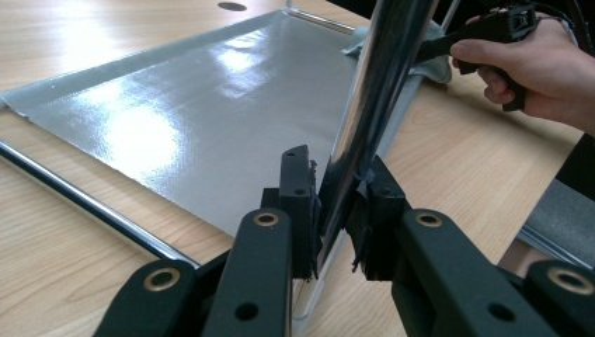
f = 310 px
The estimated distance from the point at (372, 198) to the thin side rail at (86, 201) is 171 millimetres.
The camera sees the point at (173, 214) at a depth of 184 millimetres.
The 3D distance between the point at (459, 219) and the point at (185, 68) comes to 296 millimetres.
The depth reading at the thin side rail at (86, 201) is 175 millimetres.
